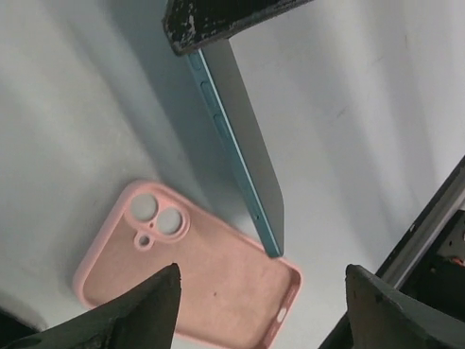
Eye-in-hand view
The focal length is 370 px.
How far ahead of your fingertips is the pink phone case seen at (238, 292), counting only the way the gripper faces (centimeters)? 5.0 centimeters
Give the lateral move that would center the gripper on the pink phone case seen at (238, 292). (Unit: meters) 0.017 meters left
